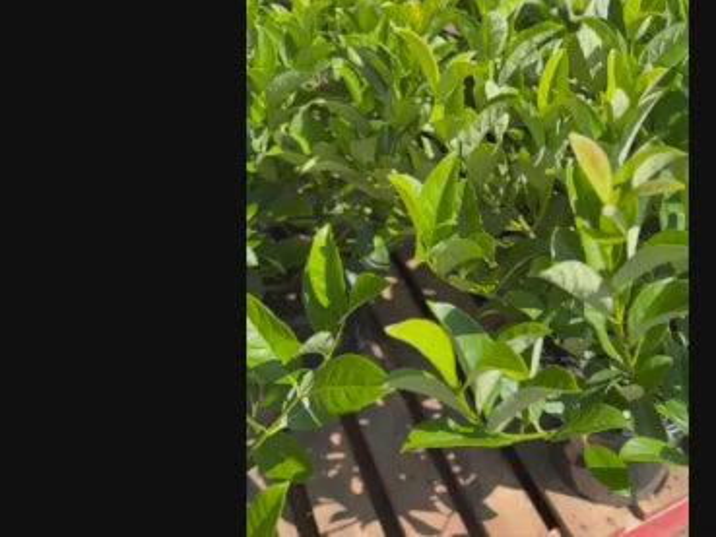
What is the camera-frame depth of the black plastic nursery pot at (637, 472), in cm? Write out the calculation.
Opposite edges: (558, 467), (668, 467)
True span parallel to the image plane ≈ 16.4 cm
Span in pixels = 668 - 558 = 110 px
Focal length ≈ 1010 px
Distance = focal length * true span / span in pixels = 1010 * 16.4 / 110 = 150.6 cm
